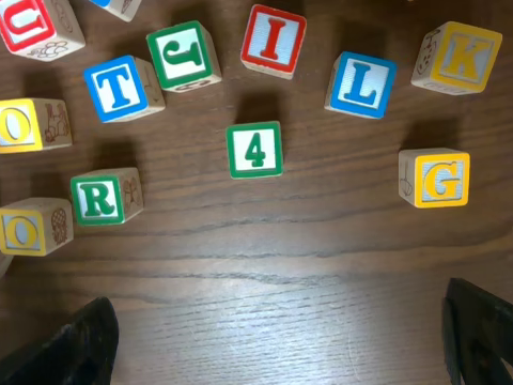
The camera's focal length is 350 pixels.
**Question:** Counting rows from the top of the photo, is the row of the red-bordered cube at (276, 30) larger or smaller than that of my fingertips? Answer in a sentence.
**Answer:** The row number is smaller for the red-bordered cube at (276, 30).

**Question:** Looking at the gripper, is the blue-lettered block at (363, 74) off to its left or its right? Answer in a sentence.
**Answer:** The lateral correction needed for the blue-lettered block at (363, 74) is to the right.

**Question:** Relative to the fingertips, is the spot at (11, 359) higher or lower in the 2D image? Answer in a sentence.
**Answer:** The spot at (11, 359) is lower in the 2D image.

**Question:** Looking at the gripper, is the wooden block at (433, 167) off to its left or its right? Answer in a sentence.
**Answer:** The lateral correction needed for the wooden block at (433, 167) is to the right.

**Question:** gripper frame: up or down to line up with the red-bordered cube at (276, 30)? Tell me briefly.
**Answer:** Move up.

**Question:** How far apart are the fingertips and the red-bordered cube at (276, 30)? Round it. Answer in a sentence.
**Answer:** The distance from the fingertips to the red-bordered cube at (276, 30) is 15 cm.

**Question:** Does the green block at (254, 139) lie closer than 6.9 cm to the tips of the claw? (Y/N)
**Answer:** N

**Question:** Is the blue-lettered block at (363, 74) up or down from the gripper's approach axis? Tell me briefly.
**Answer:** Move up.

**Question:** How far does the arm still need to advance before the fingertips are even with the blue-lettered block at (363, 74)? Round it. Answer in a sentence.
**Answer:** The fingertips would draw level with the blue-lettered block at (363, 74) after a forward move of 12 cm.

